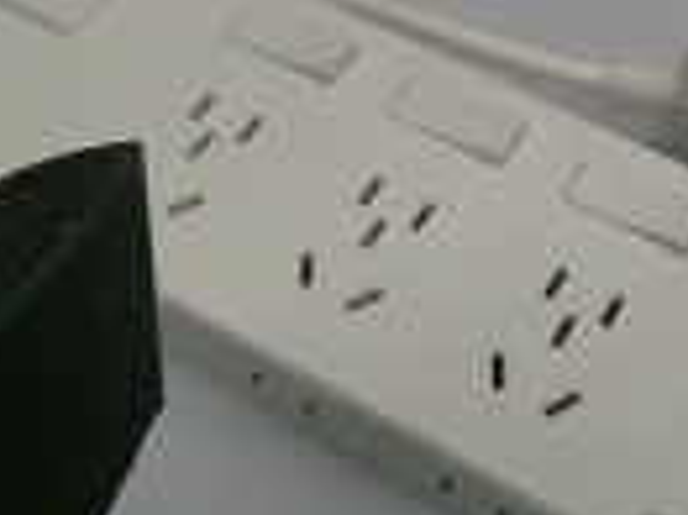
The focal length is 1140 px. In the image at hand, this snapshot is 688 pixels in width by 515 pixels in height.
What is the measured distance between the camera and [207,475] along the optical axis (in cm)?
23.6

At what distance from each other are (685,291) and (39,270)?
0.17 metres

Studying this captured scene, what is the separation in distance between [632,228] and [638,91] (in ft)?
0.14

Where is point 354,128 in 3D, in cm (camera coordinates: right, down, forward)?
(0.3, -2.8, 25.2)

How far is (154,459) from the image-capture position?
0.783 ft

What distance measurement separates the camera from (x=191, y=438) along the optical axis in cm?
24.1

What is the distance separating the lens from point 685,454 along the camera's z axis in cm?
20.6

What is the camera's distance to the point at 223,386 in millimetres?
246

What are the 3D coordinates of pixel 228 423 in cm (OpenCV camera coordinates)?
(-2.3, 3.4, 24.2)

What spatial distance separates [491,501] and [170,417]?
0.231 ft

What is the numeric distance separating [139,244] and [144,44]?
17.6 cm

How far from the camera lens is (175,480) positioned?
0.24 metres

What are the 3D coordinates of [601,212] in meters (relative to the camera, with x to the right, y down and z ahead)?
(0.054, -0.009, 0.235)

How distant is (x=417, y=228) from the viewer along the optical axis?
0.24 meters

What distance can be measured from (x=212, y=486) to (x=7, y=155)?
0.08 m

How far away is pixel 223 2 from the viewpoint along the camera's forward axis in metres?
0.27

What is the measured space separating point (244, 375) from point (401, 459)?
0.121 feet

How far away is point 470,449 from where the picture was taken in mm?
211
